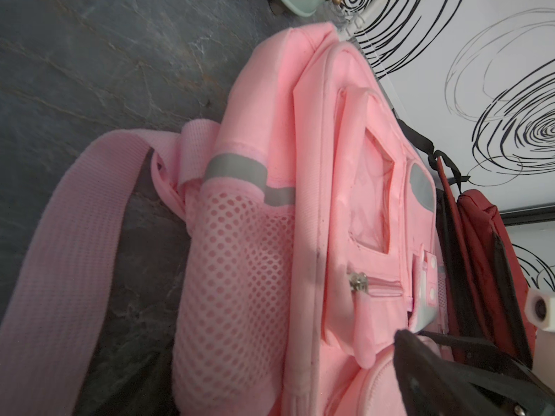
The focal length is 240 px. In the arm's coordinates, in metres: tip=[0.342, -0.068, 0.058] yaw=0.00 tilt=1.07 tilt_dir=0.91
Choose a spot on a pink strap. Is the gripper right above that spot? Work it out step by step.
Pink strap: at (30, 381)
Spot straight below the gripper: (293, 339)
Error right in the image ~ -0.069 m
Error up in the image ~ -0.008 m
Image right, in the arm's axes = (cos(yaw), sin(yaw)) = (cos(0.00), sin(0.00)) = (1.000, 0.000)
Image up, in the arm's axes = (-sin(yaw), cos(yaw)) = (0.000, 1.000)
Move = error right * image right + error up * image up = -0.069 * (1.000, 0.000) + (-0.008) * (0.000, 1.000) = (-0.069, -0.008) m
New position = tip + move = (0.342, -0.068) + (-0.069, -0.008) = (0.273, -0.076) m
Distance to move = sqrt((-0.069)**2 + (-0.008)**2) = 0.069 m
Lined up (within 0.02 m)? 0.069 >= 0.02, so no
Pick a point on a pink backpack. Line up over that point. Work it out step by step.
Pink backpack: at (312, 267)
Spot straight below the gripper: (293, 339)
Error right in the image ~ 0.008 m
Error up in the image ~ 0.026 m
Image right, in the arm's axes = (cos(yaw), sin(yaw)) = (cos(0.00), sin(0.00)) = (1.000, 0.000)
Image up, in the arm's axes = (-sin(yaw), cos(yaw)) = (0.000, 1.000)
Move = error right * image right + error up * image up = 0.008 * (1.000, 0.000) + 0.026 * (0.000, 1.000) = (0.008, 0.026) m
New position = tip + move = (0.342, -0.068) + (0.008, 0.026) = (0.350, -0.042) m
Distance to move = sqrt(0.008**2 + 0.026**2) = 0.027 m
Already lined up (within 0.02 m)? 0.027 >= 0.02, so no
